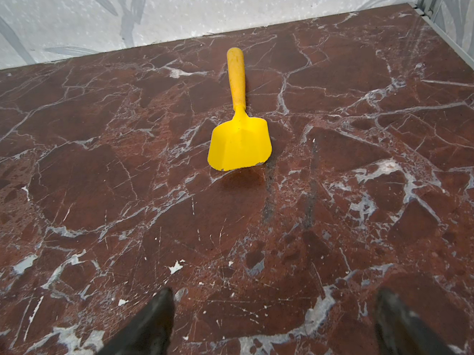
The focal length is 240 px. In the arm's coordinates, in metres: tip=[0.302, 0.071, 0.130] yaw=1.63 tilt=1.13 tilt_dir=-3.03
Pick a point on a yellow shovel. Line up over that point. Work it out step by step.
Yellow shovel: pixel (241, 140)
Where the gripper would land: (287, 329)
Offset right in the image ~ -0.045 m
Offset up in the image ~ 0.179 m
Image right, in the arm's axes = (cos(yaw), sin(yaw)) = (cos(1.63), sin(1.63)) = (-0.059, 0.998)
Image up, in the arm's axes = (-sin(yaw), cos(yaw)) = (-0.998, -0.059)
Move = offset right * image right + offset up * image up = -0.045 * (-0.059, 0.998) + 0.179 * (-0.998, -0.059) = (-0.176, -0.055) m
Goal = tip + move = (0.302, 0.071) + (-0.176, -0.055) = (0.126, 0.016) m
Distance to move = sqrt((-0.176)**2 + (-0.055)**2) = 0.184 m
Lined up before moving (within 0.02 m)? 0.184 >= 0.02, so no
